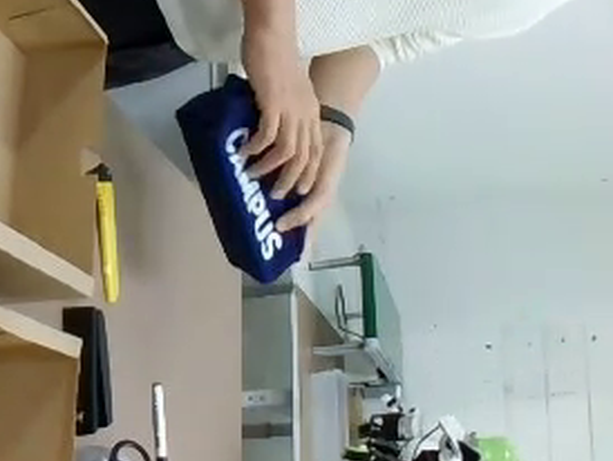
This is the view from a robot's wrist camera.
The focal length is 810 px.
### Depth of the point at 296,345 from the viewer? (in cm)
Approximately 216.2cm

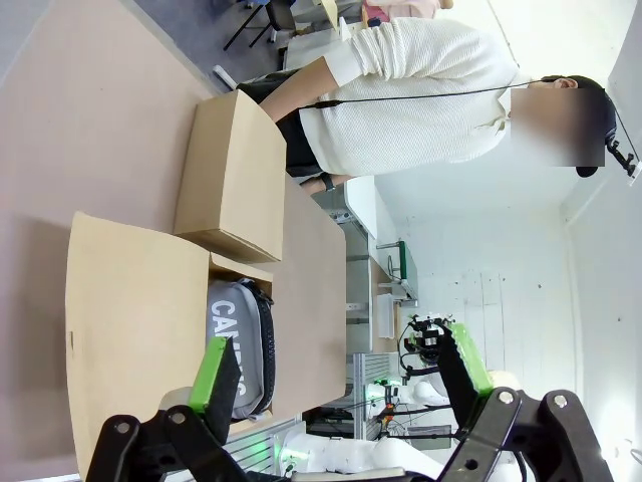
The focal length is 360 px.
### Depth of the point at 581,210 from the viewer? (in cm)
Approximately 285.3cm

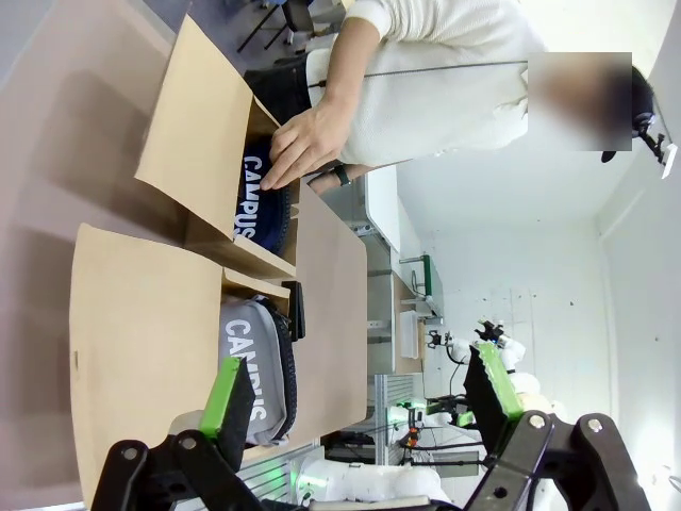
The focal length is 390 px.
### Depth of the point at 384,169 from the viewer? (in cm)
Approximately 189.0cm

